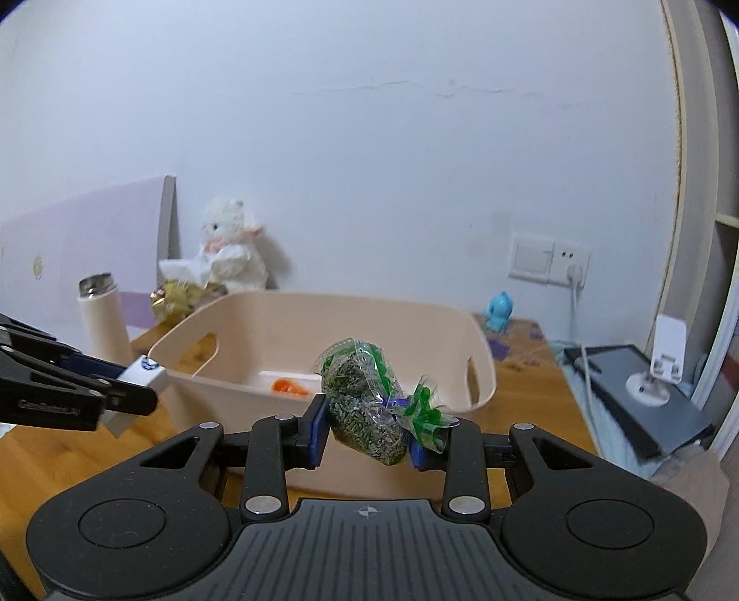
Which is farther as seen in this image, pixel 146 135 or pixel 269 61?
pixel 146 135

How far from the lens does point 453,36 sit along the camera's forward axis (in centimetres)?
48.8

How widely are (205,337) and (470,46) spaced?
74.8 cm

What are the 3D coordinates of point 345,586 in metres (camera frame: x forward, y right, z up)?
(0.039, -0.003, -0.037)

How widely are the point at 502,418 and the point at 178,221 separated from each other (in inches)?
33.26

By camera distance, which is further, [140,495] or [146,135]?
[146,135]

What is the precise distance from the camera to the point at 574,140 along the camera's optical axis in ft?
1.706

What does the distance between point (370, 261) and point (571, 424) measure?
49.8 centimetres

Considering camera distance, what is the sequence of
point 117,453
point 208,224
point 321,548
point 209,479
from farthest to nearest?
1. point 208,224
2. point 117,453
3. point 209,479
4. point 321,548

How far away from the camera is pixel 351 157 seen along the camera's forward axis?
63.6 cm

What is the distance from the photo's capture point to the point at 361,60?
21.48 inches

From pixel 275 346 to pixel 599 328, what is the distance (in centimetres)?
67.9

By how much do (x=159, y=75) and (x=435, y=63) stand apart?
2.323ft

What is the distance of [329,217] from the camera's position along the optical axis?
69.5cm

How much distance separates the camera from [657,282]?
22.72 inches

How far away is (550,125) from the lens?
1.713 feet

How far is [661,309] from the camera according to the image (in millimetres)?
583

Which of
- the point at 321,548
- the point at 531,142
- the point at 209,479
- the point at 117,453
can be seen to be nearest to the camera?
the point at 321,548

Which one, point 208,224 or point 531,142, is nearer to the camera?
point 531,142

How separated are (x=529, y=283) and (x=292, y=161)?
556mm

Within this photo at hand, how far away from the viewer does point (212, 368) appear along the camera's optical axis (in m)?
0.381

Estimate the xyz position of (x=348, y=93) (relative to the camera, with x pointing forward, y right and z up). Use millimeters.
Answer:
(581, -37, 461)

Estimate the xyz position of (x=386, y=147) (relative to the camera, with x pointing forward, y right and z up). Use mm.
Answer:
(613, 39, 345)
